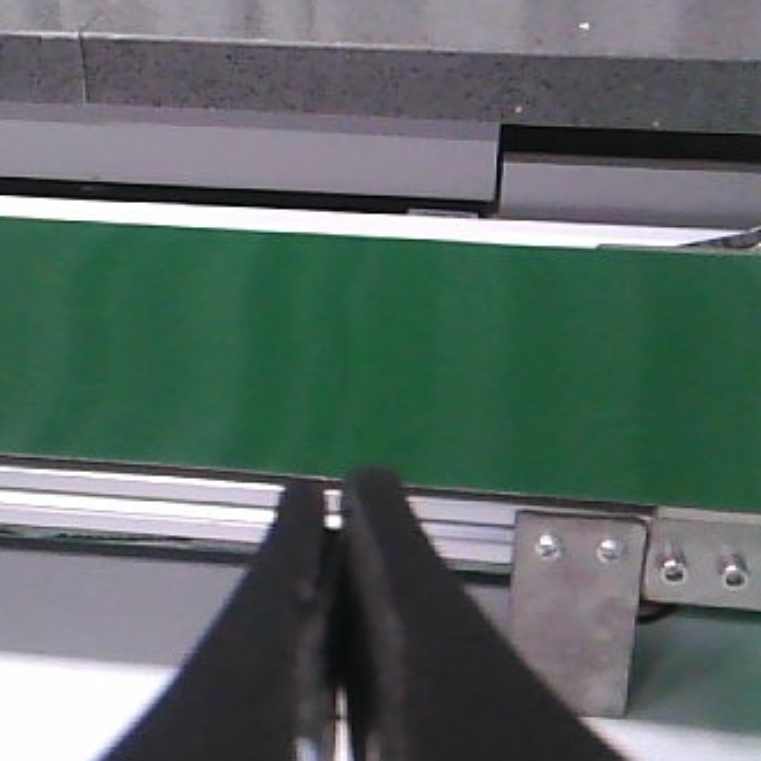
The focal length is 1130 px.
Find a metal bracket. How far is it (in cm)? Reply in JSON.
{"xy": [578, 562], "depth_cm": 30.1}
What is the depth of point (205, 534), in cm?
31.5
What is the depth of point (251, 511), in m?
0.310
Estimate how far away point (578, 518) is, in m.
0.297
